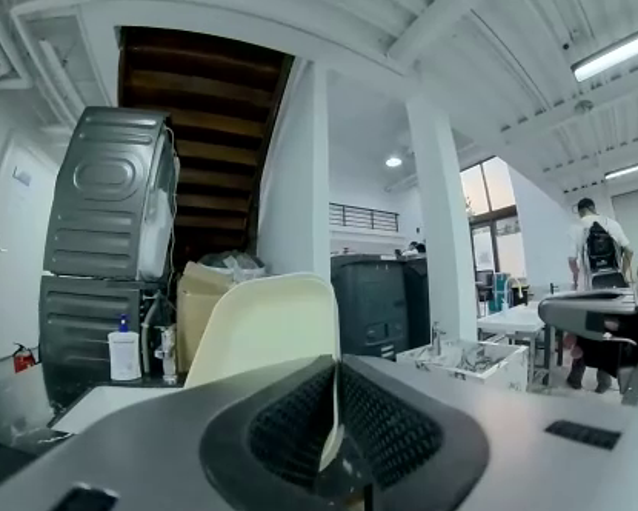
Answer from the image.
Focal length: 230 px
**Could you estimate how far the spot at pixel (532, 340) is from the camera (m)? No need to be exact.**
1.1 m

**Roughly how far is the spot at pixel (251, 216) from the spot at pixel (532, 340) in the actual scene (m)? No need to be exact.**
2.7 m

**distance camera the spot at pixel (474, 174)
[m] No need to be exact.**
4.8 m

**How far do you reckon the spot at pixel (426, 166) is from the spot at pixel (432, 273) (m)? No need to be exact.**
0.8 m

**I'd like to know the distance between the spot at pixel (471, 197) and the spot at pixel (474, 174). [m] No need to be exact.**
0.6 m

